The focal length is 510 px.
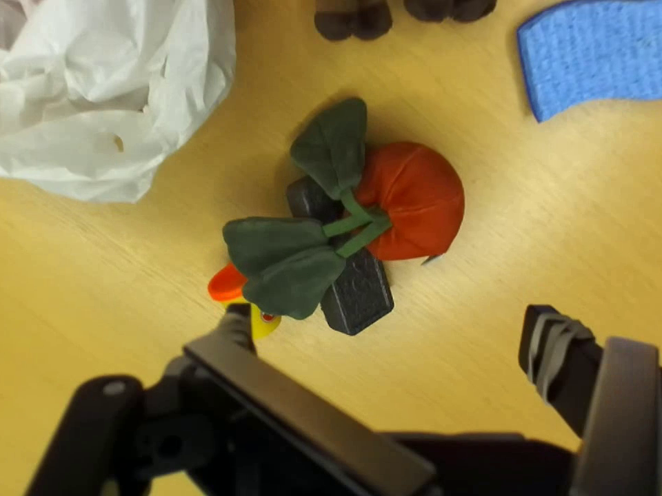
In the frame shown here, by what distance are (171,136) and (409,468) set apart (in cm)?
28.7

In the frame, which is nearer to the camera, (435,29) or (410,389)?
(435,29)

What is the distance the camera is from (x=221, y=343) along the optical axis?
12.0cm

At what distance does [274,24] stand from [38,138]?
0.584 feet

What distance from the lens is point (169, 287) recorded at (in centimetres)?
45.4

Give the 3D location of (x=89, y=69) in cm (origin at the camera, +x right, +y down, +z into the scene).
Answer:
(-16.0, -11.9, 32.6)

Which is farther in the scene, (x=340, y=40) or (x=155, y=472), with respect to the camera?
(x=340, y=40)

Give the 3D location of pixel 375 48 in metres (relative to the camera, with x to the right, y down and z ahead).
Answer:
(0.031, -0.140, 0.359)

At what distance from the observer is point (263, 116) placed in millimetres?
385

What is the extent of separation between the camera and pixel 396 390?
47.0cm

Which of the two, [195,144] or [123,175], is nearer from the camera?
[123,175]

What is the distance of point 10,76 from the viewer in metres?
0.332

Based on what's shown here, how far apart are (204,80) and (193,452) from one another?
24.7cm

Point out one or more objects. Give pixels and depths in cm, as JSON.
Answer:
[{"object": "red plush vegetable", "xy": [415, 200], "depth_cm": 34.5}, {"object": "black block", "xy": [360, 292], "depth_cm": 39.8}]

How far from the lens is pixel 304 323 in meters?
0.452

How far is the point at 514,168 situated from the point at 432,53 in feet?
0.338

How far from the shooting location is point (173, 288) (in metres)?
0.453

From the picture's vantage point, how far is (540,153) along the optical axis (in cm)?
37.6
